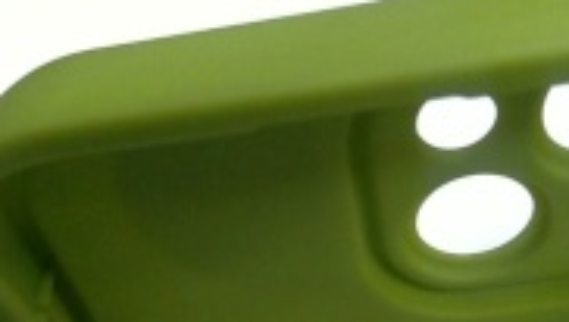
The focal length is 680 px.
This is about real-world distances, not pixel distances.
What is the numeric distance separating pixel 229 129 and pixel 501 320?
4.6 cm

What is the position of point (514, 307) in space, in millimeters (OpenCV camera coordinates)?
(28, 18, 81)

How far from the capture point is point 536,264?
79 millimetres

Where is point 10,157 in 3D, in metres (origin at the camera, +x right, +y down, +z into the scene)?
(-0.023, 0.000, 0.058)

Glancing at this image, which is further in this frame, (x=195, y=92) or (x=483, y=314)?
(x=483, y=314)

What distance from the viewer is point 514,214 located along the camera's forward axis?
325 millimetres

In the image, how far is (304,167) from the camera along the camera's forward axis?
0.069 meters

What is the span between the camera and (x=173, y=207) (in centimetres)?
7.1

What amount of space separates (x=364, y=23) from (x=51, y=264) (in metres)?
0.042

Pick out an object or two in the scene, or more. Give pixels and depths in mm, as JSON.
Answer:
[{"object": "case", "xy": [307, 292], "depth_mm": 79}]

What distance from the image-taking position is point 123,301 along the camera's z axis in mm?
79

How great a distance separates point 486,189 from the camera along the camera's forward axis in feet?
1.086

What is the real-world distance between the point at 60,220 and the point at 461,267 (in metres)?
0.045

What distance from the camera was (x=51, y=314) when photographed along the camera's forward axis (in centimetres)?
7.2

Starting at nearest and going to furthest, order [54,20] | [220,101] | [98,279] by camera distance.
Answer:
[220,101], [98,279], [54,20]

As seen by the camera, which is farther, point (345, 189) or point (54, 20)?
point (54, 20)

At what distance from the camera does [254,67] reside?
0.057 m
